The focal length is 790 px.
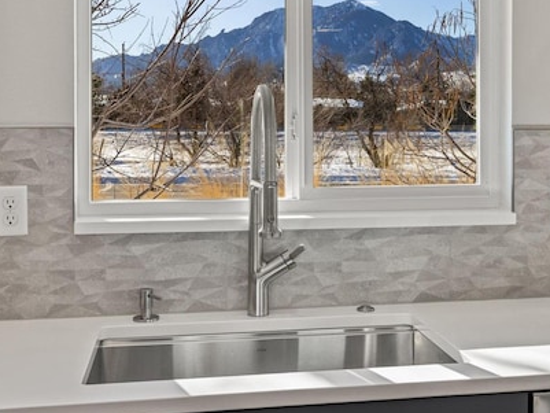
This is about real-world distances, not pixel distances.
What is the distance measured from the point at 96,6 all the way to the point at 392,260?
1.03 meters

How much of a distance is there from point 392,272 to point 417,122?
429 millimetres

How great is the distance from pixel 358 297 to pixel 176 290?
1.57 ft

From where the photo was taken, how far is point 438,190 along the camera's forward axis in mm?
2194

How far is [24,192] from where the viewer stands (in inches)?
77.5

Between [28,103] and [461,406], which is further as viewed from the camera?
[28,103]

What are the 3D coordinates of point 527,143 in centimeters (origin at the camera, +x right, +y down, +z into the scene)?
(69, -17, 213)

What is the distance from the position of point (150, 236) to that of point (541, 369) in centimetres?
100

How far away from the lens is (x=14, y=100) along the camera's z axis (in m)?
1.95

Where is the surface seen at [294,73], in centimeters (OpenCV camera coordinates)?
(5, -36, 213)

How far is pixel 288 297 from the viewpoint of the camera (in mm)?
2068

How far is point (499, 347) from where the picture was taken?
1.68m

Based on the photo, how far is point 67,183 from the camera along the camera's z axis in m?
1.99

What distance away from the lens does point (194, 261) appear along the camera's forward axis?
6.69 feet

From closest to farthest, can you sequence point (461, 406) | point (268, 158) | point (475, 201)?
point (461, 406) → point (268, 158) → point (475, 201)

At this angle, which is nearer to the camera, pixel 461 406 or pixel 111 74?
pixel 461 406

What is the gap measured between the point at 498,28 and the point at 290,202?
768 millimetres

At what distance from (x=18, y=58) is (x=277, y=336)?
3.04 ft

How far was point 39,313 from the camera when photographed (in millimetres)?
1996

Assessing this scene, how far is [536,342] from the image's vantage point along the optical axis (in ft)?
5.65

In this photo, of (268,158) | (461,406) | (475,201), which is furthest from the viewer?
(475,201)

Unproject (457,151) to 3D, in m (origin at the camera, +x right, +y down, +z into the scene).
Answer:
(0.52, -0.16, 2.21)

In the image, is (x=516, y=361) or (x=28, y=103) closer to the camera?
(x=516, y=361)
